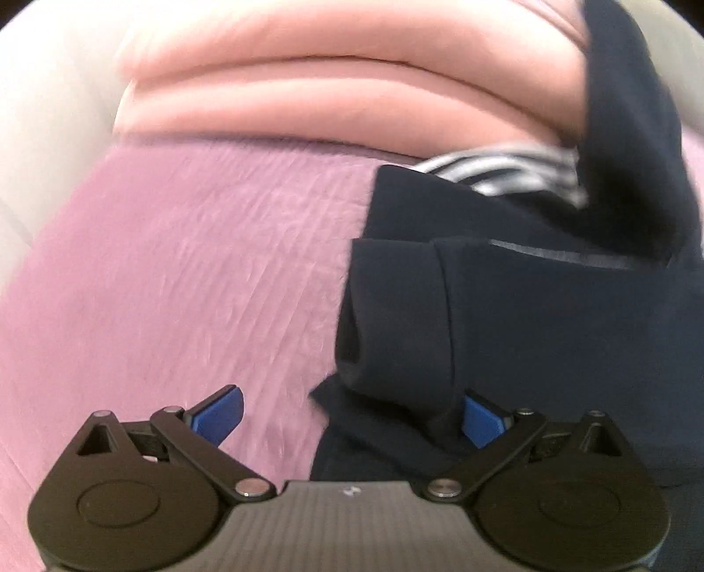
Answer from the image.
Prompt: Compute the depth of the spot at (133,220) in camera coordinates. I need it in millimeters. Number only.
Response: 296

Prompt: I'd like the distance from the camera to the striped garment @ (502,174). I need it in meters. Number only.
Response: 0.258

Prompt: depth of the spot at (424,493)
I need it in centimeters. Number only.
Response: 6.1

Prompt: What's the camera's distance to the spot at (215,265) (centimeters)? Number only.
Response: 26.3

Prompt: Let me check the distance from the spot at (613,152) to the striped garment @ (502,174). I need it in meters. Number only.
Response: 0.109

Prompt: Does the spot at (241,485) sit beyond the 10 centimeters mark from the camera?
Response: no

